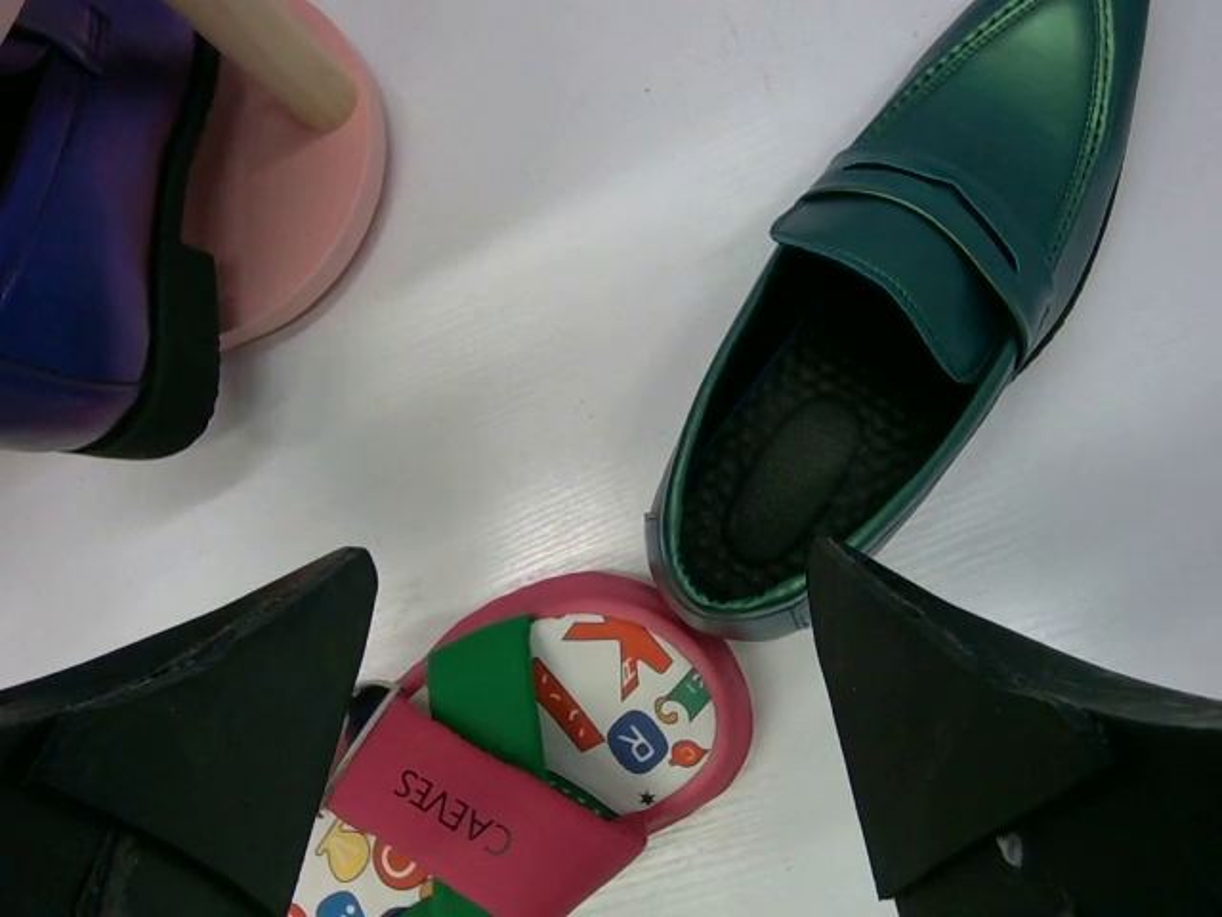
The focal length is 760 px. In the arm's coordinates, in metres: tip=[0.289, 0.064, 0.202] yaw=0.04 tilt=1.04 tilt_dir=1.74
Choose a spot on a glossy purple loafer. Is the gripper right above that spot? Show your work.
Glossy purple loafer: at (77, 249)
Going straight down, the gripper lands at: (658, 567)
Error right in the image: about -0.197 m
Error up in the image: about 0.113 m
Image right, in the arm's axes = (cos(yaw), sin(yaw)) = (cos(0.04), sin(0.04)) = (0.999, 0.040)
Image up, in the arm's axes = (-sin(yaw), cos(yaw)) = (-0.040, 0.999)
Move = error right * image right + error up * image up = -0.197 * (0.999, 0.040) + 0.113 * (-0.040, 0.999) = (-0.201, 0.105) m
Target = tip + move = (0.289, 0.064) + (-0.201, 0.105) = (0.088, 0.169) m
Length of the move = sqrt((-0.201)^2 + 0.105^2) = 0.227 m
Lined up (within 0.02 m)? 0.227 >= 0.02, so no
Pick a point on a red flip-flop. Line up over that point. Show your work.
Red flip-flop: at (554, 746)
Going straight down, the gripper lands at: (658, 567)
Error right in the image: about -0.055 m
Error up in the image: about -0.066 m
Image right, in the arm's axes = (cos(yaw), sin(yaw)) = (cos(0.04), sin(0.04)) = (0.999, 0.040)
Image up, in the arm's axes = (-sin(yaw), cos(yaw)) = (-0.040, 0.999)
Move = error right * image right + error up * image up = -0.055 * (0.999, 0.040) + (-0.066) * (-0.040, 0.999) = (-0.052, -0.068) m
Target = tip + move = (0.289, 0.064) + (-0.052, -0.068) = (0.237, -0.004) m
Length of the move = sqrt((-0.052)^2 + (-0.068)^2) = 0.086 m
Lined up to begin with (within 0.02 m)? 0.086 >= 0.02, so no
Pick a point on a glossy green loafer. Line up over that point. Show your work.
Glossy green loafer: at (898, 285)
Going straight down, the gripper lands at: (658, 567)
Error right in the image: about 0.073 m
Error up in the image: about 0.081 m
Image right, in the arm's axes = (cos(yaw), sin(yaw)) = (cos(0.04), sin(0.04)) = (0.999, 0.040)
Image up, in the arm's axes = (-sin(yaw), cos(yaw)) = (-0.040, 0.999)
Move = error right * image right + error up * image up = 0.073 * (0.999, 0.040) + 0.081 * (-0.040, 0.999) = (0.070, 0.084) m
Target = tip + move = (0.289, 0.064) + (0.070, 0.084) = (0.359, 0.148) m
Length of the move = sqrt(0.070^2 + 0.084^2) = 0.109 m
Lined up to begin with (within 0.02 m)? 0.109 >= 0.02, so no
